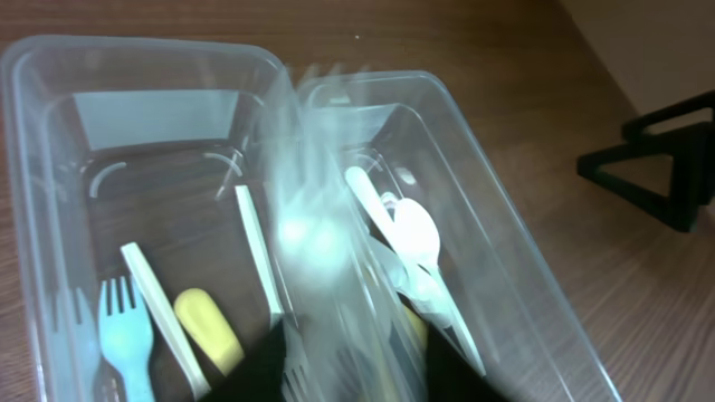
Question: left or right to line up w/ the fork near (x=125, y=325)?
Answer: To reach the fork near (x=125, y=325), the hand has to go left.

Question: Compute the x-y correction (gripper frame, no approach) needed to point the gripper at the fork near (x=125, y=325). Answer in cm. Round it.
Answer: Aligning the claw with the fork near (x=125, y=325) in the end effector's frame takes 14 cm left and 9 cm down.

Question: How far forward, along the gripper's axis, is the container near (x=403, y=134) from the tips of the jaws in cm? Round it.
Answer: The forward distance from the fingertips along the tool axis to the container near (x=403, y=134) is 25 cm.

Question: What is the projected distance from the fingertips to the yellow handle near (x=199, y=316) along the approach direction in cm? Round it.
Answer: The fingertips would come level with the yellow handle near (x=199, y=316) after a forward move of 10 cm.

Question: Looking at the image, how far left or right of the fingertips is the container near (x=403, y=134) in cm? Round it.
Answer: The lateral move that lines the hand up with the container near (x=403, y=134) is 4 cm right.

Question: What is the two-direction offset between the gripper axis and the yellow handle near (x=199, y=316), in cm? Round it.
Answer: To line the gripper up with the yellow handle near (x=199, y=316) in its own frame, it should move 10 cm left and 10 cm down.

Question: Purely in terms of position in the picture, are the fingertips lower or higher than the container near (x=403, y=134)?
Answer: The fingertips are lower in the picture.

